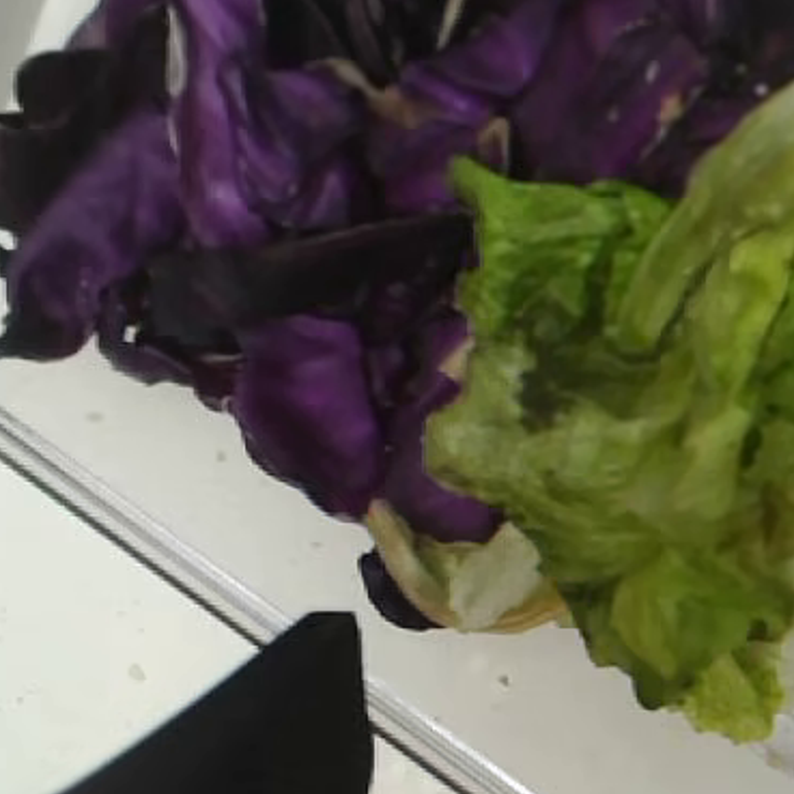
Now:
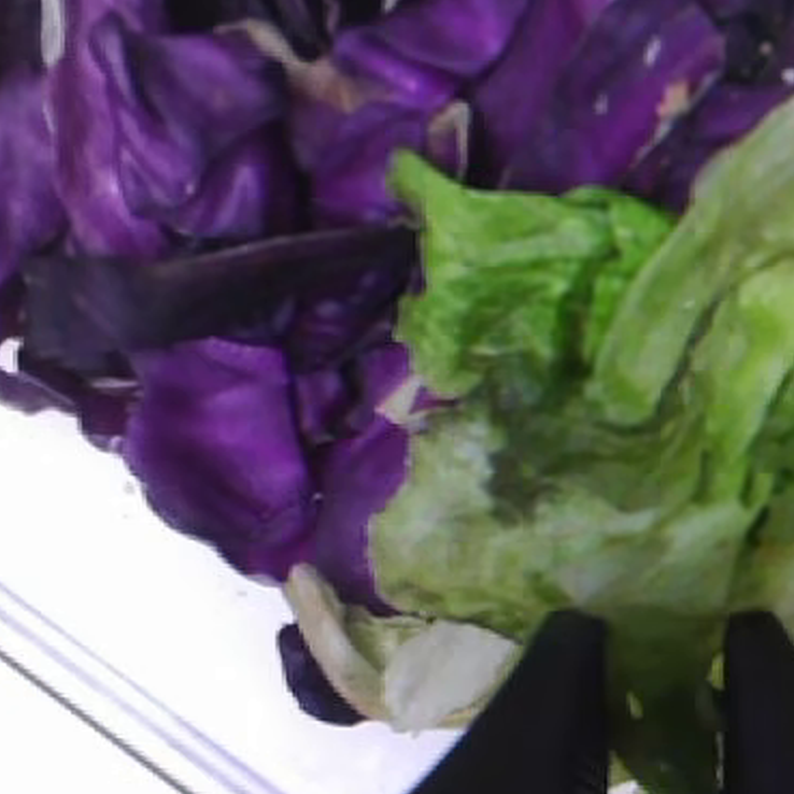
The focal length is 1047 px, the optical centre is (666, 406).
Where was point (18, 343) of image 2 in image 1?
[136, 329]
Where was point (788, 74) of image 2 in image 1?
[759, 88]
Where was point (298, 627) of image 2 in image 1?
[376, 551]
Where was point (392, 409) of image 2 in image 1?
[450, 368]
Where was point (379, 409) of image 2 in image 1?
[440, 369]
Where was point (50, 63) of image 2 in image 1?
[174, 94]
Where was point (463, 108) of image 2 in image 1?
[503, 123]
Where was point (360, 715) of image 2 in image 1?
[429, 621]
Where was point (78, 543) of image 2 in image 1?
[174, 506]
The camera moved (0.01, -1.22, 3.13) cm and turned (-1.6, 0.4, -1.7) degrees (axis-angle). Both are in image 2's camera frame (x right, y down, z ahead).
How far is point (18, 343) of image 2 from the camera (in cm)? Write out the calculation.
Same point in image 1: (136, 329)
Lens distortion: small
Corrected for the turn = (136, 329) rotated by (1.6, -0.4, 1.7) degrees = (128, 283)
Parallax in x = 128 - 18 = 110 px
Pixels from centre = 128 - 666 = -538 px
Depth = (focal length * move right - pixels from centre * move ahead) / parallax = (1047 * 0.01 - (-538) * 3.13) / 110 = (10.47 - (-1683.94)) / 110 = 1694.41 / 110 = 15.4 cm
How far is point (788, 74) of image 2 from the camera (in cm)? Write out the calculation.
Same point in image 1: (759, 88)
Lens distortion: small
Corrected for the turn = (759, 88) rotated by (1.6, -0.4, 1.7) degrees = (762, 59)
Parallax in x = 762 - 788 = -26 px
Pixels from centre = 762 - 666 = 96 px
Depth = (focal length * move right - pixels from centre * move ahead) / parallax = (1047 * 0.01 - 96 * 3.13) / (-26) = (10.47 - 300.48) / (-26) = -290.01 / (-26) = 11.2 cm
